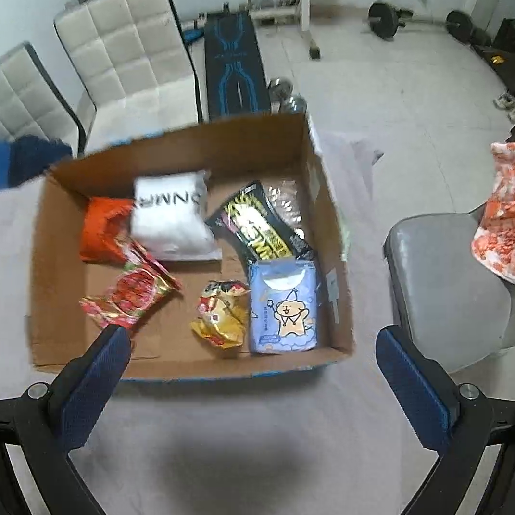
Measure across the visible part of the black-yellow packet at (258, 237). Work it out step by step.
Actual size ≈ 6.5 cm
Edge pixels: (238, 253), (282, 219)
Size in the image = √((282 − 238)² + (253 − 219)²) = 56 px
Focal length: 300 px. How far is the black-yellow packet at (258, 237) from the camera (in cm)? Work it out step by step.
Distance from the camera = focal length × actual size / size in the image = 300 × 6.5 / 56 = 34.8 cm
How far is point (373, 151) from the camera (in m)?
0.433
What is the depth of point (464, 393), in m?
0.065
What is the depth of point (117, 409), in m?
0.308
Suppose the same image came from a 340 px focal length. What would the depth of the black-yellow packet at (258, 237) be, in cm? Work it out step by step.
Distance from the camera = focal length × actual size / size in the image = 340 × 6.5 / 56 = 39.5 cm
